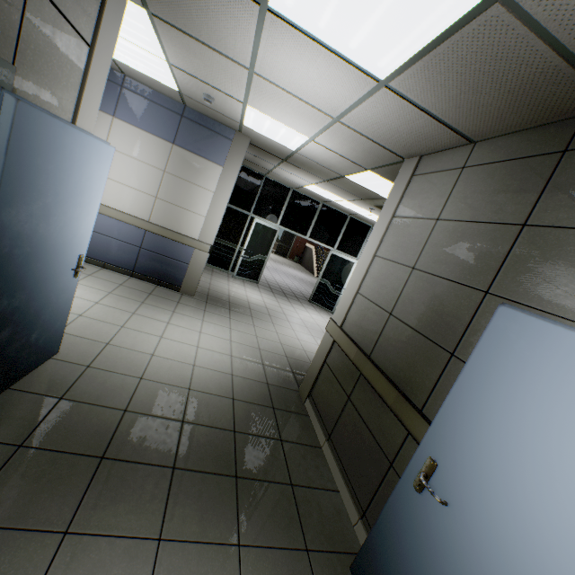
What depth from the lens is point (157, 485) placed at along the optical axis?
2018mm

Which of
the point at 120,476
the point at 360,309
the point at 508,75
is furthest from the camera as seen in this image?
the point at 360,309

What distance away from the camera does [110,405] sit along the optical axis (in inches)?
98.7

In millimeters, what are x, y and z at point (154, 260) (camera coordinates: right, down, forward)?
(-2614, -519, 5633)

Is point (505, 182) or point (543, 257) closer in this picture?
point (543, 257)

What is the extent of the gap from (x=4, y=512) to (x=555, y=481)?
8.90ft

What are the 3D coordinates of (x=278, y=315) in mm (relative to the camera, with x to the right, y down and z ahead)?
(-233, 698, 7086)

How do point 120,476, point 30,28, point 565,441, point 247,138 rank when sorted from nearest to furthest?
point 565,441 < point 30,28 < point 120,476 < point 247,138

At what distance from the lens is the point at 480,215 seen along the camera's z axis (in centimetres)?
222

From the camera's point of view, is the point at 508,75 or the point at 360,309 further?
the point at 360,309

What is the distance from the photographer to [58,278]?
235 cm

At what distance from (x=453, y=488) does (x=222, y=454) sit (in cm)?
177

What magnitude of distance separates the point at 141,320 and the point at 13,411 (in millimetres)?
2097

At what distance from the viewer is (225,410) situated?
120 inches

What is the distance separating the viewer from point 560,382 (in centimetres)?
129

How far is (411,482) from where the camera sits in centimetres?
176

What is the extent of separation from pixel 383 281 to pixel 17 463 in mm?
3238

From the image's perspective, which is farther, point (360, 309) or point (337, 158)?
point (337, 158)

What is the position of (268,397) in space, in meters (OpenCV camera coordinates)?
(-0.24, 1.37, 3.58)

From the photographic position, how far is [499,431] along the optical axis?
1.44 meters

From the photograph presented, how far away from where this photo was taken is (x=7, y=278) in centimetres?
180

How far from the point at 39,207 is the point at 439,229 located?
9.99 ft

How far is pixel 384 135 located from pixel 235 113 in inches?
96.9
